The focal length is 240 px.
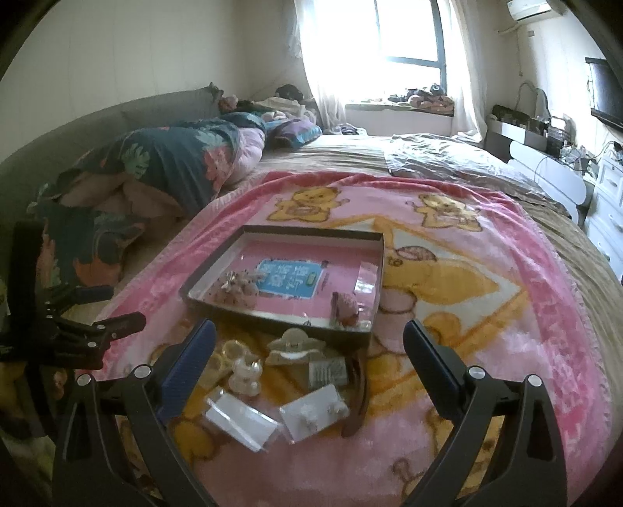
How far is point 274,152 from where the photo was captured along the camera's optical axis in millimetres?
1281

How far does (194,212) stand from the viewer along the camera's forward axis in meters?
0.596

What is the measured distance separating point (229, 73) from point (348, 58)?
1.443 metres

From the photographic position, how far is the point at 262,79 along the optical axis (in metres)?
2.305

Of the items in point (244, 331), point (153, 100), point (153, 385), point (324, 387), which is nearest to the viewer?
point (153, 385)

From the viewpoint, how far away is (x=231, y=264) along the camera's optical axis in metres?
0.456

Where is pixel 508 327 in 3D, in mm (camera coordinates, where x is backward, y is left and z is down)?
(-253, -299, 106)

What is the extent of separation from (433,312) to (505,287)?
166 mm

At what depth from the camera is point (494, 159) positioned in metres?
1.023

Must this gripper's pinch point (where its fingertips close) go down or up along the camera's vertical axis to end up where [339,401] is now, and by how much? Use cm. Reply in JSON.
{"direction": "down", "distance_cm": 10.9}

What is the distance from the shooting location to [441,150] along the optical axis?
1.115m

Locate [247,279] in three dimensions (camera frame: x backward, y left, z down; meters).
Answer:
(-0.371, 0.097, 0.036)

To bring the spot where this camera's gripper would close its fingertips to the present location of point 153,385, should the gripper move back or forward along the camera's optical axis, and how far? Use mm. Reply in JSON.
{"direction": "back", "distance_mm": 67}

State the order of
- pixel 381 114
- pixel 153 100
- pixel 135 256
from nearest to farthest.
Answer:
pixel 135 256 < pixel 153 100 < pixel 381 114

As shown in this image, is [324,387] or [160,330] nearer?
[324,387]

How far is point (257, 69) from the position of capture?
2.240 metres

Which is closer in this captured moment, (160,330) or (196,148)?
(160,330)

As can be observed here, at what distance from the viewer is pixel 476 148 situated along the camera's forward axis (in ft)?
4.009

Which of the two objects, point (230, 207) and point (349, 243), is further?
point (230, 207)

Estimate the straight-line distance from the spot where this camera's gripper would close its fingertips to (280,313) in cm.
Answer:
22.0

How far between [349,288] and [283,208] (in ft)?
1.147

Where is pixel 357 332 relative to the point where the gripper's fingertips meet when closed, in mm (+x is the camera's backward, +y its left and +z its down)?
(-127, -53, 50)

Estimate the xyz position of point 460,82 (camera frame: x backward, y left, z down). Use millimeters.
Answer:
(-1740, -1698, -1946)

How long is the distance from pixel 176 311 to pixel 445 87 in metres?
3.558

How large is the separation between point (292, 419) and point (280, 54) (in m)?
3.193

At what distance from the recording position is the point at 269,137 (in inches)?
49.86

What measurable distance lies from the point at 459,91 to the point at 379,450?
10.193 feet
